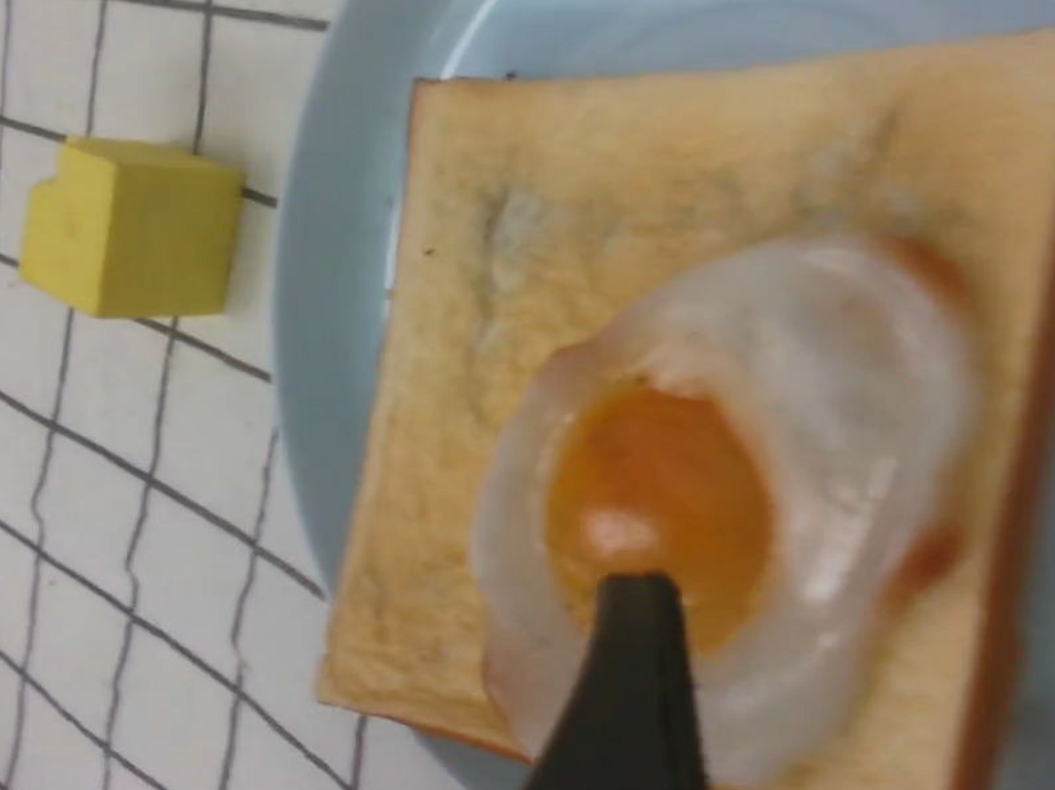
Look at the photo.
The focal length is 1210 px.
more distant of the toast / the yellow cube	The yellow cube.
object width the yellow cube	0.048 metres.
